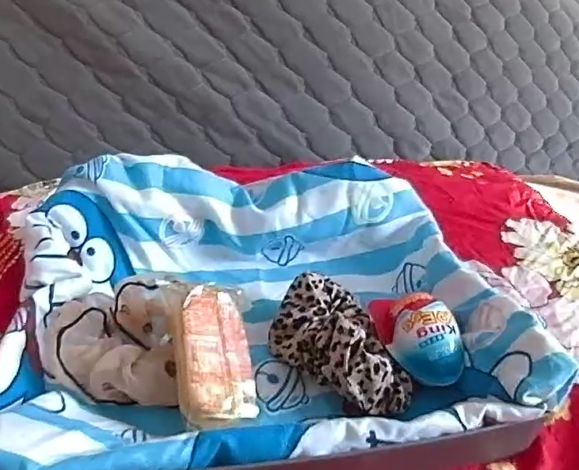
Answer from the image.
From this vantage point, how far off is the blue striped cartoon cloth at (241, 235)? roughly 37.9 cm
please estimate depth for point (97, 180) roughly 34.0 cm
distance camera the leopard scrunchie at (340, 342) roughly 26.1 cm
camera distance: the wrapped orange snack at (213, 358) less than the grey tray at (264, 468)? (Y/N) N
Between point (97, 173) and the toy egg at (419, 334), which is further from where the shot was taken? point (97, 173)
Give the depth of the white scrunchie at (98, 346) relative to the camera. roughly 24.8 cm
